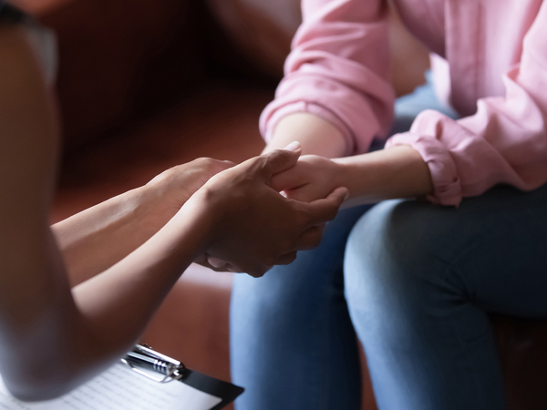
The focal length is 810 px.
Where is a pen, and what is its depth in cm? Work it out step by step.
Location: (154, 363)
Opposite edges: (126, 354), (184, 374)
Size in the image = sqrt((184 - 126)^2 + (374 - 354)^2) = 61 px
Physical size ≈ 7.5 cm
Distance from the camera = focal length * physical size / size in the image = 810 * 7.5 / 61 = 99.6 cm
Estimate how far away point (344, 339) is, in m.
1.206
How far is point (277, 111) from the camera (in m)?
1.316
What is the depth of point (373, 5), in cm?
135.4
